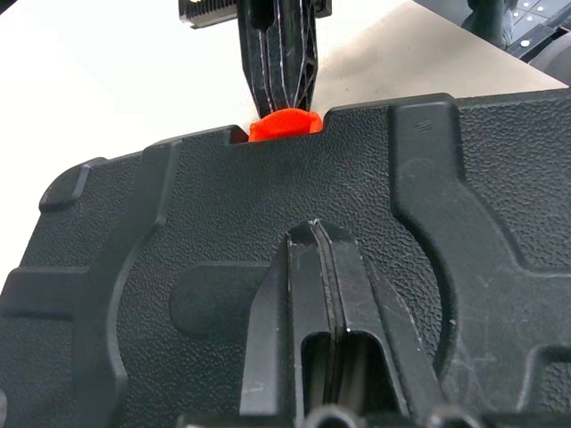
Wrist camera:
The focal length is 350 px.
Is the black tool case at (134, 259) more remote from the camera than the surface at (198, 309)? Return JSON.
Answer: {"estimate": true}
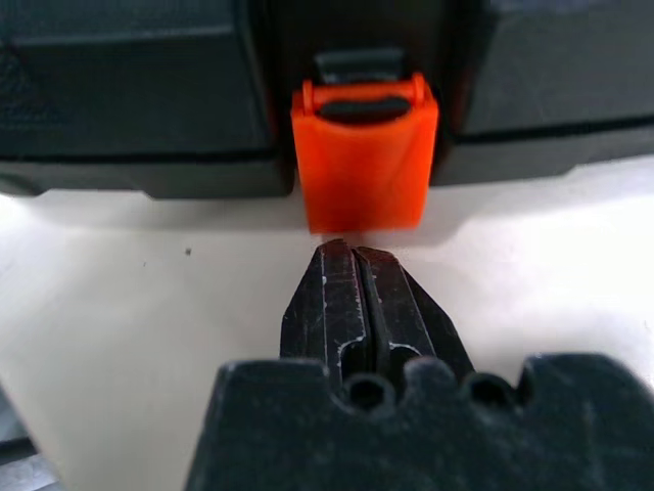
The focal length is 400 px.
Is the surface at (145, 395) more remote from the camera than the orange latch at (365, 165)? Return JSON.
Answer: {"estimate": true}
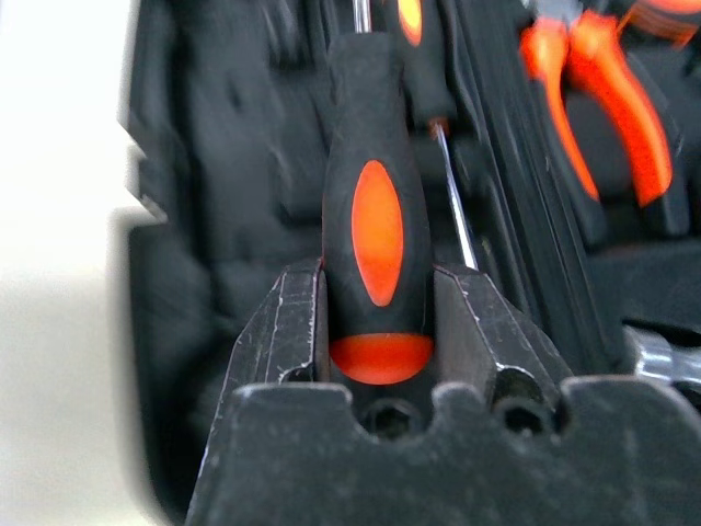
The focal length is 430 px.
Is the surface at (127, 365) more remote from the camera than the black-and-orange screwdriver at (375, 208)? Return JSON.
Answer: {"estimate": true}
